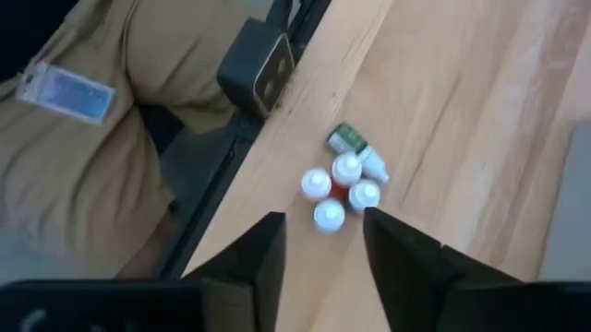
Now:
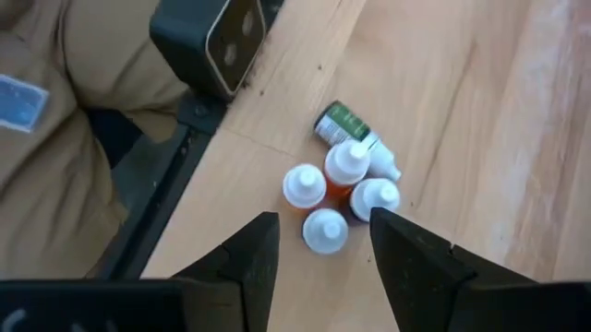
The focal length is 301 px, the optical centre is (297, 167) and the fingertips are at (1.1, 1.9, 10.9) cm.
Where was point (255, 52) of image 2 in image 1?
[286, 81]
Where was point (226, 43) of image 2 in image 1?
[267, 81]
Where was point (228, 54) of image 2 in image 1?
[267, 88]
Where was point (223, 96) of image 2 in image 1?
[262, 115]
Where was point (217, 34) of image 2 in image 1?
[261, 78]
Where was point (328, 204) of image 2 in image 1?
[333, 197]
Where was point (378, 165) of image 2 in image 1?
[372, 170]
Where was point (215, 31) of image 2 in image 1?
[260, 76]
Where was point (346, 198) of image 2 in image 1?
[346, 194]
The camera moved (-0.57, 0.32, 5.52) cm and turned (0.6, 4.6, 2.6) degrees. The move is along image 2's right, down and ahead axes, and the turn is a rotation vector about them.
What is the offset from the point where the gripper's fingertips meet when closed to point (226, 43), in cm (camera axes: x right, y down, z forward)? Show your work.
In image 1: (267, 81)
Lens distortion: small
Without the rotation = (267, 81) rotated by (-0.6, -4.6, -2.6) degrees = (239, 85)
Disparity in y = 85 - 43 = 42 px
Pixels from centre = 85 - 167 = -82 px
Depth = (focal length · move down - pixels from centre · move ahead) / disparity = (301 · 0.32 - (-82) · 5.52) / 42 = (96.32 - (-452.64)) / 42 = 548.96 / 42 = 13.1 cm
Right of the camera = (x - centre x) · depth / focal length = (226 - 297) · 13.1 / 301 = -3.1 cm
Down from the camera = (y - centre y) · depth / focal length = (43 - 167) · 13.1 / 301 = -5.4 cm
Offset = (right, down, depth) - fingertips = (-3.1, -5.4, 13.1) - (1.1, 1.9, 10.9) = (-4.2, -7.3, 2.2) cm
If I closed now, would that point be between the fingertips? no
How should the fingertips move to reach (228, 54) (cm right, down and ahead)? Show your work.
In image 1: (267, 88)
Lens distortion: small
Without the rotation = (267, 88) rotated by (-0.6, -4.6, -2.6) degrees = (239, 92)
Disparity in y = 92 - 54 = 38 px
Pixels from centre = 92 - 167 = -75 px
Depth = (focal length · move down - pixels from centre · move ahead) / disparity = (301 · 0.32 - (-75) · 5.52) / 38 = (96.32 - (-414)) / 38 = 510.32 / 38 = 13.4 cm
Right of the camera = (x - centre x) · depth / focal length = (228 - 297) · 13.4 / 301 = -3.1 cm
Down from the camera = (y - centre y) · depth / focal length = (54 - 167) · 13.4 / 301 = -5.0 cm
Offset = (right, down, depth) - fingertips = (-3.1, -5.0, 13.4) - (1.1, 1.9, 10.9) = (-4.2, -6.9, 2.5) cm
If I closed now, would that point be between the fingertips? no
